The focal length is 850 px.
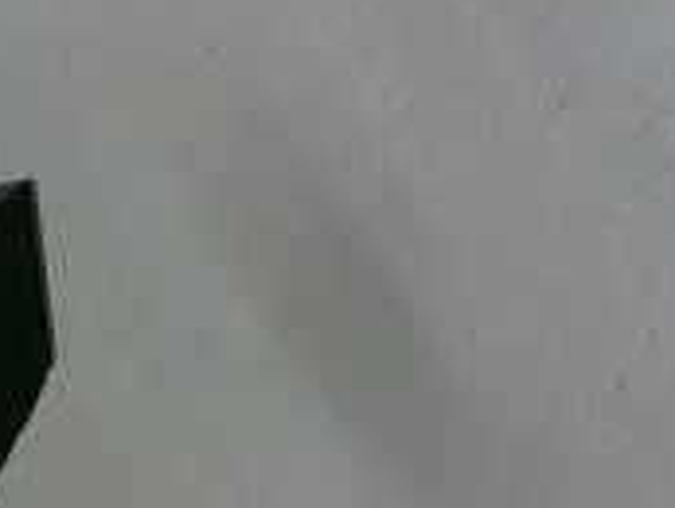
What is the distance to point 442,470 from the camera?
19.4 cm

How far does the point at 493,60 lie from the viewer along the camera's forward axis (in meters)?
0.188

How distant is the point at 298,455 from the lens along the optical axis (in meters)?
0.192

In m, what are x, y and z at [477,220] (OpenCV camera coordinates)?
(0.031, -0.008, 0.190)

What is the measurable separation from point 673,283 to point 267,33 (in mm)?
106

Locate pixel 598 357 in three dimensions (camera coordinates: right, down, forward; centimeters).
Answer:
(5.8, 2.3, 19.4)

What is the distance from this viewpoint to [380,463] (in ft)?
0.634

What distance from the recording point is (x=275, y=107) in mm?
186

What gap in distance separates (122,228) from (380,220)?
2.24 inches

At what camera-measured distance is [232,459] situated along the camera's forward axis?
191mm

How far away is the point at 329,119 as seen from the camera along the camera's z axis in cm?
18.7

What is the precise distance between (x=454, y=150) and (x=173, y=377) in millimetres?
80

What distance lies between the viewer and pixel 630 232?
0.192 metres

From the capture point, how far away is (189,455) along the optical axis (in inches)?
7.51

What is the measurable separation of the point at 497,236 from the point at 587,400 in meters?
0.042

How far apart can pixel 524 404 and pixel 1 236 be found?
134 millimetres

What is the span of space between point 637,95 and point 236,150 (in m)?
0.091

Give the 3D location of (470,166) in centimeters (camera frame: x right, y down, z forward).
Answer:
(2.9, -2.0, 18.9)
